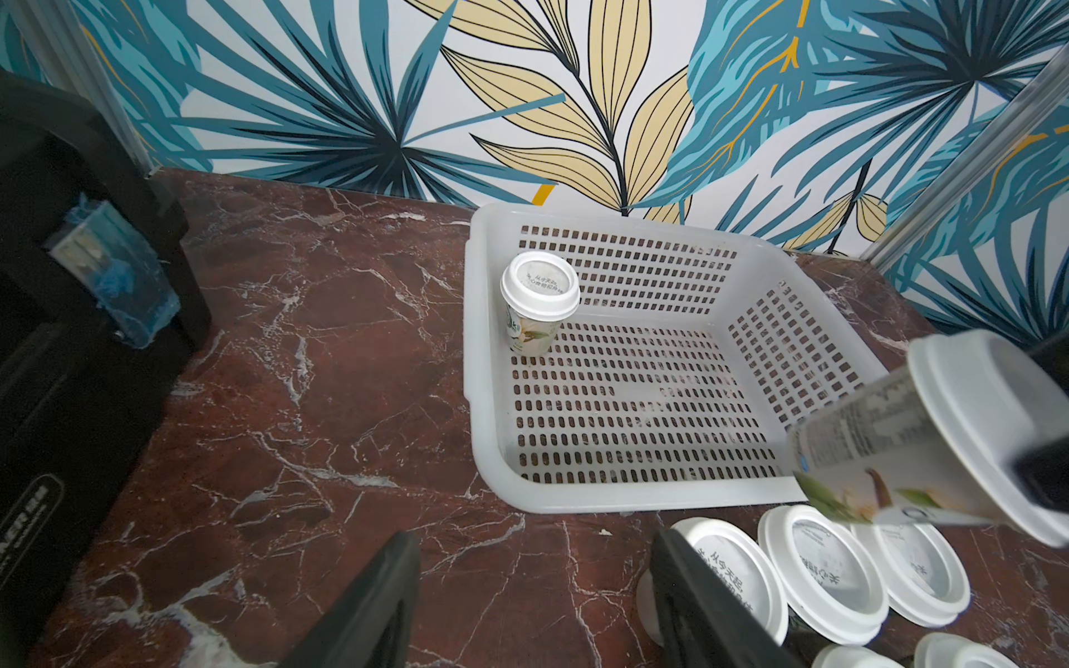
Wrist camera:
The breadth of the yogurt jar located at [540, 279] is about 6 cm.
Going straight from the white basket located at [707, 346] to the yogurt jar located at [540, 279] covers 23 cm.
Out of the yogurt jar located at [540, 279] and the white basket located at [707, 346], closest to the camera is the yogurt jar.
